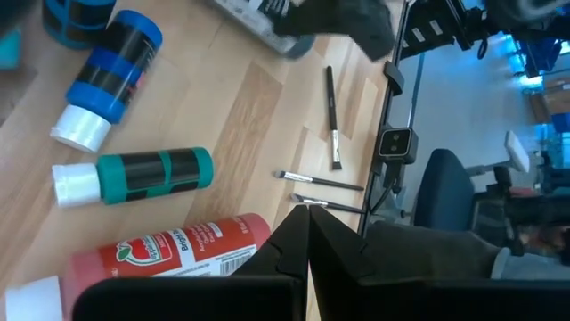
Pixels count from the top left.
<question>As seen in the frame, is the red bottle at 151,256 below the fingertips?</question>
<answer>Yes.</answer>
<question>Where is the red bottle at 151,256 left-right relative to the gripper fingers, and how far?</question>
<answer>9.6 cm to the left.</answer>
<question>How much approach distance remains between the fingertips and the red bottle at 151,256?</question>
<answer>5.4 cm.</answer>
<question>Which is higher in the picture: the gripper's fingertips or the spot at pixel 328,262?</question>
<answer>The gripper's fingertips.</answer>
